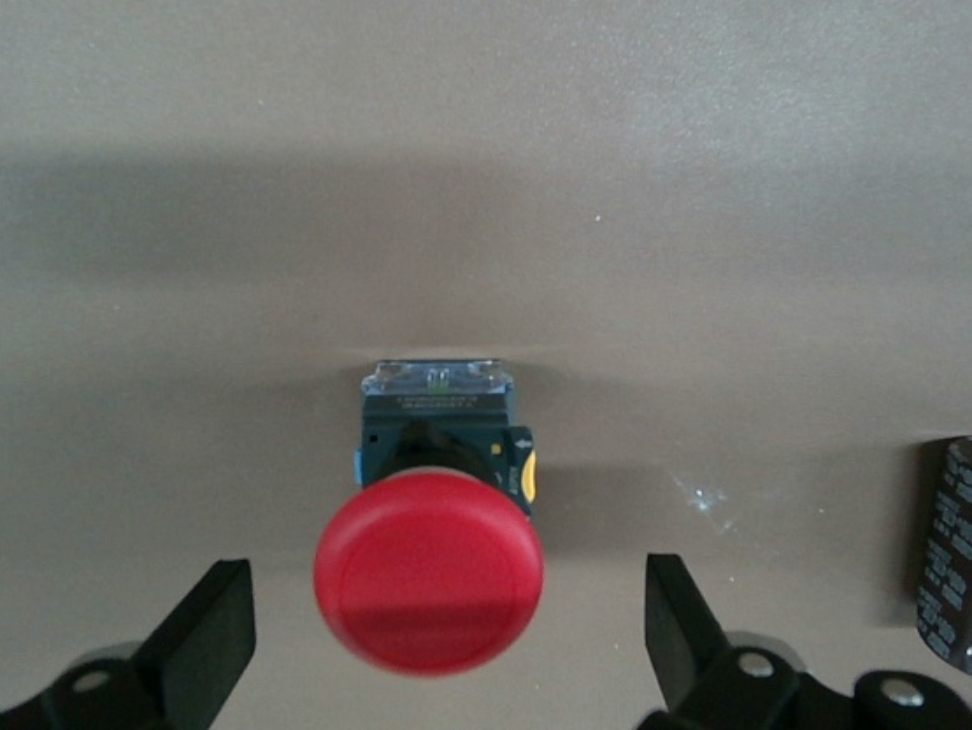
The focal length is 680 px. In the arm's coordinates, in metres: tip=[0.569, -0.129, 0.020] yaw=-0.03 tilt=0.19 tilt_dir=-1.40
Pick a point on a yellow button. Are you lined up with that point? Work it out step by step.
Yellow button: pixel (530, 465)
Going straight down, the gripper lands at: (454, 506)
Offset right in the picture ≈ 0.018 m
Offset up in the picture ≈ 0.031 m
Picture right, in the arm's axes = (cos(yaw), sin(yaw)) = (cos(-0.03), sin(-0.03)) = (1.000, -0.030)
Picture up, in the arm's axes = (-sin(yaw), cos(yaw)) = (0.030, 1.000)
Move = offset right × picture right + offset up × picture up = 0.018 × (1.000, -0.030) + 0.031 × (0.030, 1.000) = (0.019, 0.030) m
Target = tip + move = (0.569, -0.129) + (0.019, 0.030) = (0.588, -0.099) m
Distance to move = √(0.019² + 0.030²) = 0.036 m
Lined up (within 0.02 m)? 0.036 ≥ 0.02, so no
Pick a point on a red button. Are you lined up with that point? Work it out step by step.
Red button: pixel (428, 564)
Going straight down, the gripper lands at: (454, 506)
Offset right in the picture ≈ -0.002 m
Offset up in the picture ≈ 0.035 m (measured in the arm's xy plane; from this camera angle, the point appears below the landing spot)
Picture right, in the arm's axes = (cos(yaw), sin(yaw)) = (cos(-0.03), sin(-0.03)) = (1.000, -0.030)
Picture up, in the arm's axes = (-sin(yaw), cos(yaw)) = (0.030, 1.000)
Move = offset right × picture right + offset up × picture up = -0.002 × (1.000, -0.030) + 0.035 × (0.030, 1.000) = (-0.001, 0.035) m
Target = tip + move = (0.569, -0.129) + (-0.001, 0.035) = (0.568, -0.094) m
Distance to move = √((-0.001)² + 0.035²) = 0.035 m
Lined up (within 0.02 m)? 0.035 ≥ 0.02, so no
